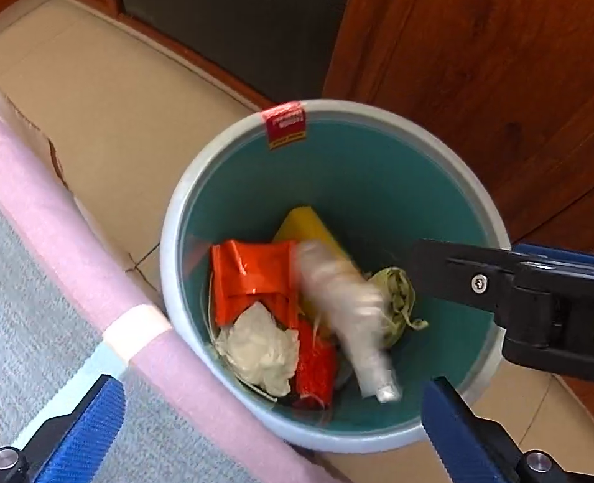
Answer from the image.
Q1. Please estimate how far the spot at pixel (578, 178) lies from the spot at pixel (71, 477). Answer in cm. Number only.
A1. 49.3

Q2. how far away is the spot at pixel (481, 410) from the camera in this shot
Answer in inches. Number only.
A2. 24.3

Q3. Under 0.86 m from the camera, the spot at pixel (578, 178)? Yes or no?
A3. yes

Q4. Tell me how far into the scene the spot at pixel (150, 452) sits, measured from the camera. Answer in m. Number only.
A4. 0.118

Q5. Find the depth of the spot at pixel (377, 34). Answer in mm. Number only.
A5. 418

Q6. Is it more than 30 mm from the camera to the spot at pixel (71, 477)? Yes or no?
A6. yes

